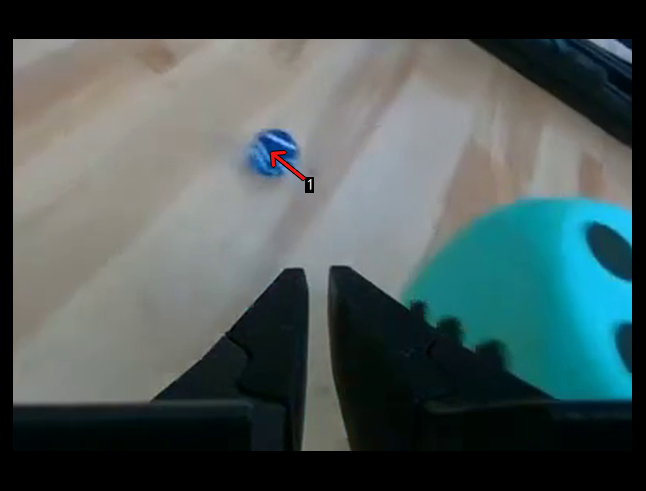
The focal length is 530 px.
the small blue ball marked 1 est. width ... 21 mm.
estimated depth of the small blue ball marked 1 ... 211 mm.
